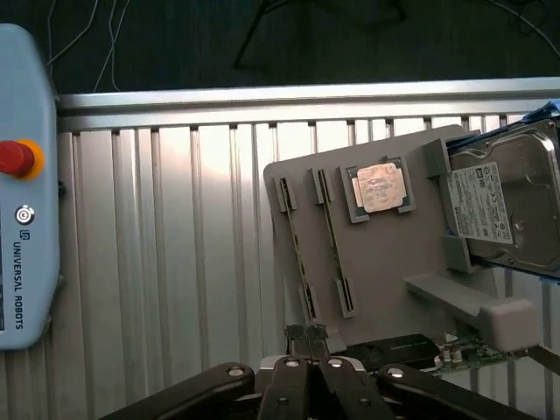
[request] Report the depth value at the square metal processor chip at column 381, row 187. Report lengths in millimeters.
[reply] 331 mm.
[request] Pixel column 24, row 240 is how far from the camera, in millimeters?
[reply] 307 mm.
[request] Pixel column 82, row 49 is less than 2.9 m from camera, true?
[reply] Yes
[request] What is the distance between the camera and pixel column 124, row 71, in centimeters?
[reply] I'd estimate 117.8 cm.
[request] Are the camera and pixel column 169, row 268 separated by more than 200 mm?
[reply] Yes
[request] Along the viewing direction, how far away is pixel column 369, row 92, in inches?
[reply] Estimated at 13.8 in.
